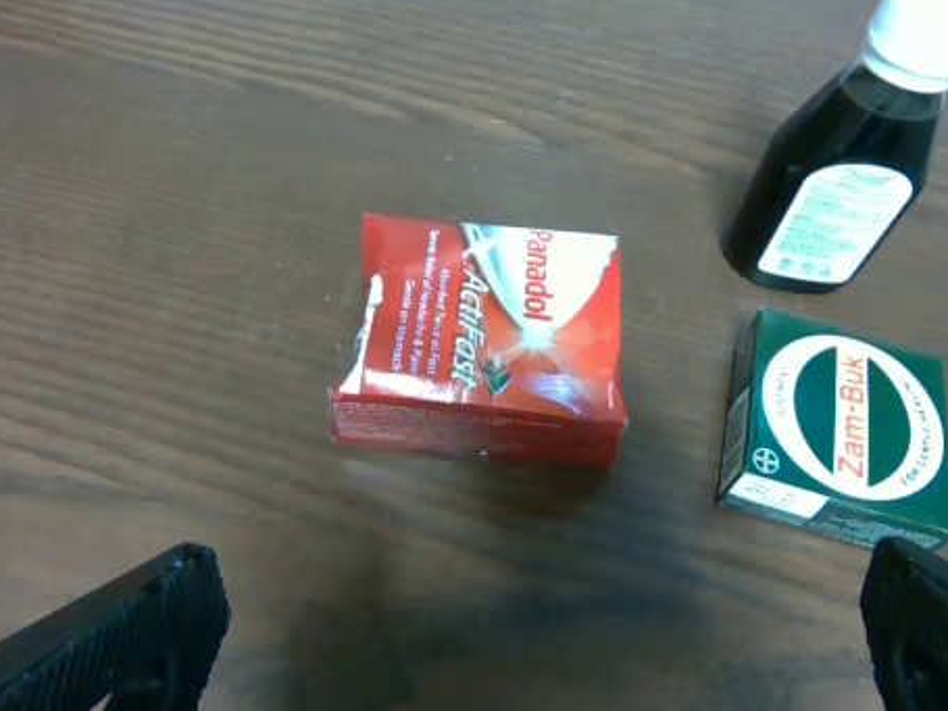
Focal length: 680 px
Before approaching the dark bottle at x=844, y=165, the arm must first move 10cm right and 3cm up.
The hand is nearer to either the green Zam-Buk box at x=836, y=443 or the red box at x=484, y=376, and that one is the red box.
The forward distance from the fingertips along the approach axis to the dark bottle at x=844, y=165 is 14cm.
